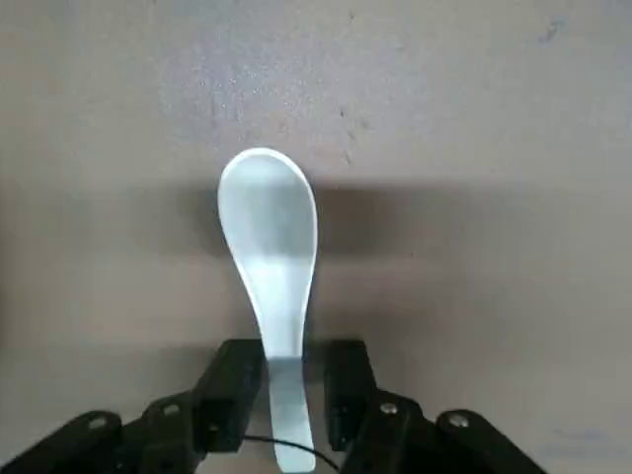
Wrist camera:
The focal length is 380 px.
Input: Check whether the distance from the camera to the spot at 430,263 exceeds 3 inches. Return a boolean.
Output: True
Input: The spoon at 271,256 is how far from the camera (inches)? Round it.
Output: Close to 6 inches.
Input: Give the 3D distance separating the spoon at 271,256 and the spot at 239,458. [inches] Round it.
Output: About 4 inches, straight-line.
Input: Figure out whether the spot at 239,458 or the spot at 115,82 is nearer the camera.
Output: The spot at 115,82 is closer to the camera.
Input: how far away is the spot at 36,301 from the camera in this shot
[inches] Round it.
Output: It's 6 inches away.
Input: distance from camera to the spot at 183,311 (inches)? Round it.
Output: Around 6 inches.
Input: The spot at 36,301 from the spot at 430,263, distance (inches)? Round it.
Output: Best guess: 7 inches.
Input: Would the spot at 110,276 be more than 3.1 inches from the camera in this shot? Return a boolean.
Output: True
